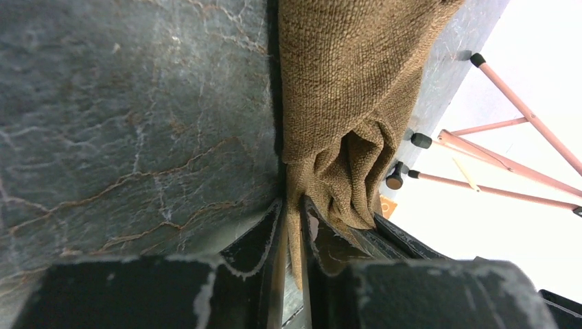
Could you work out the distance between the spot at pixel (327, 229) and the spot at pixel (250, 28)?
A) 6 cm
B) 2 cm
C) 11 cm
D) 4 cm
A) 6 cm
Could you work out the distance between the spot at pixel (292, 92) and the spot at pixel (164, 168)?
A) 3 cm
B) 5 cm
B) 5 cm
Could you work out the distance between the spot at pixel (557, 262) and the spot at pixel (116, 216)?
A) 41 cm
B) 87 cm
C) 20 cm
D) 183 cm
B) 87 cm
